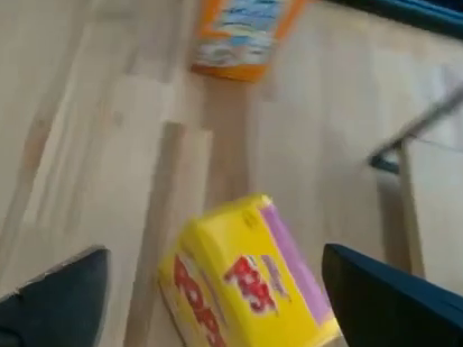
Question: Report the distance the yellow box at (x=252, y=289) lies ahead of the fingertips along the gripper's heading. Measure in cm.
Answer: 3 cm along the approach axis.

Question: which direction should the robot hand go, and how much, to face the yellow box at (x=252, y=289) straight on
Measure in cm.
Answer: 2 cm right and 3 cm down.

